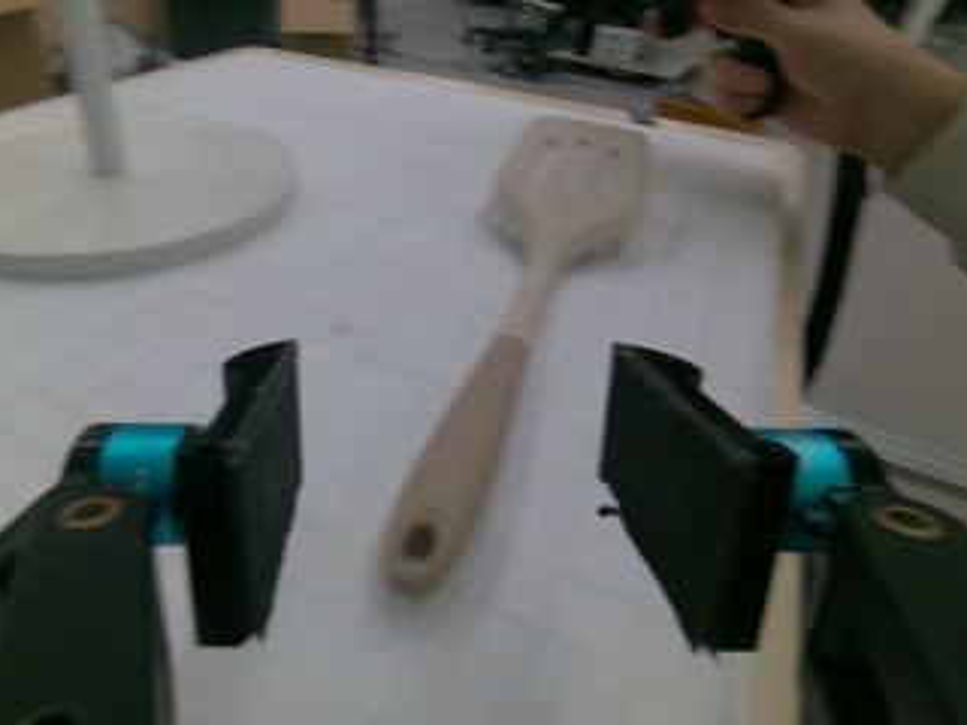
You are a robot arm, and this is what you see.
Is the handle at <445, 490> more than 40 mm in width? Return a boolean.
false
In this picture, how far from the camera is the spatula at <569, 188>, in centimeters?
Estimated at 34.8 cm.
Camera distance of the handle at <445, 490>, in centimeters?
It's roughly 18.5 cm from the lens.
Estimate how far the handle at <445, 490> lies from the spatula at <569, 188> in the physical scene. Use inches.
About 8.7 in, straight-line.
